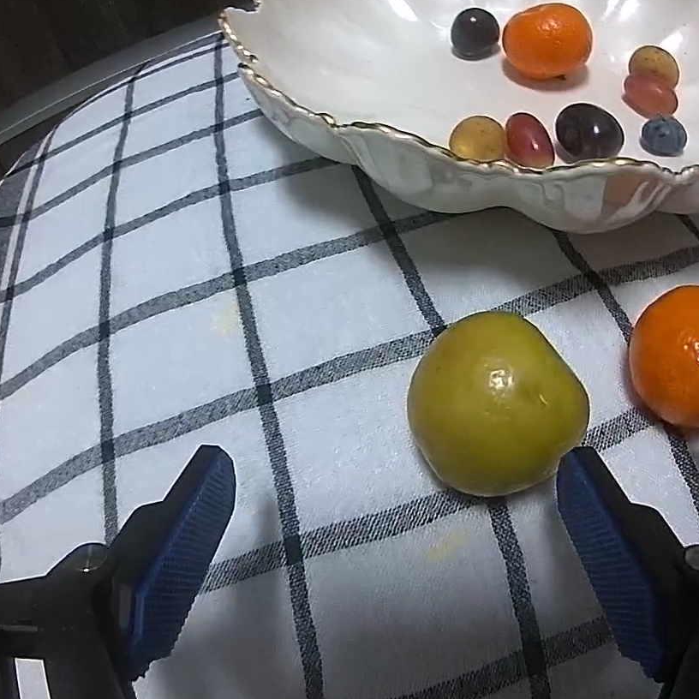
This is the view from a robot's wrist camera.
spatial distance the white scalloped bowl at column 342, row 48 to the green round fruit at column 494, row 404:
223 millimeters
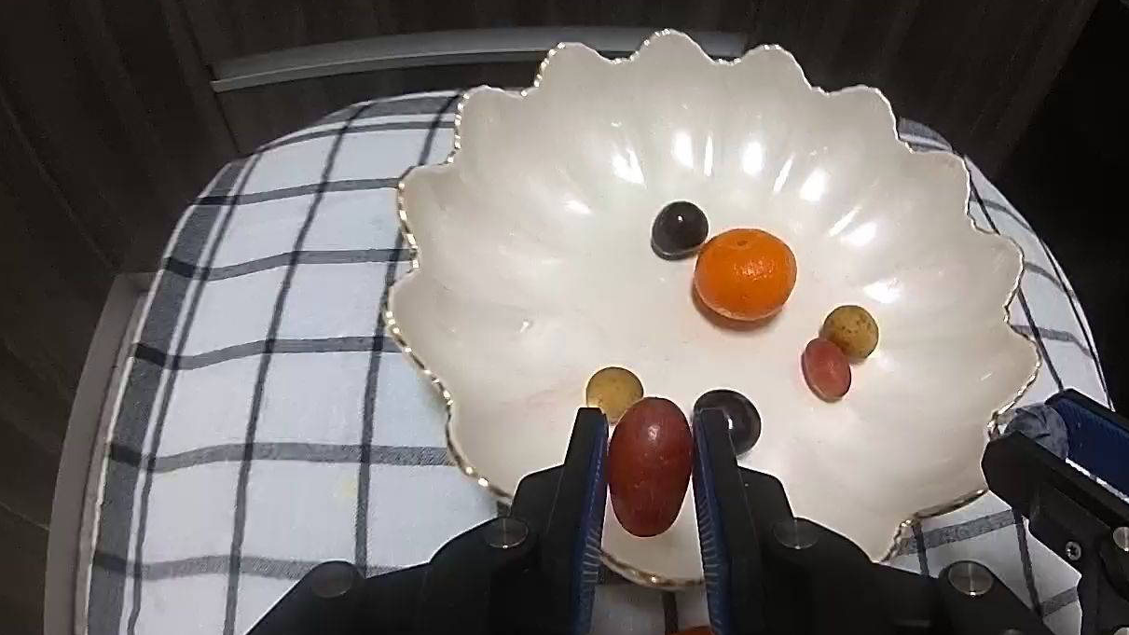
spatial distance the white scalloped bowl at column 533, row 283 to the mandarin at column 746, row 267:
101 millimeters
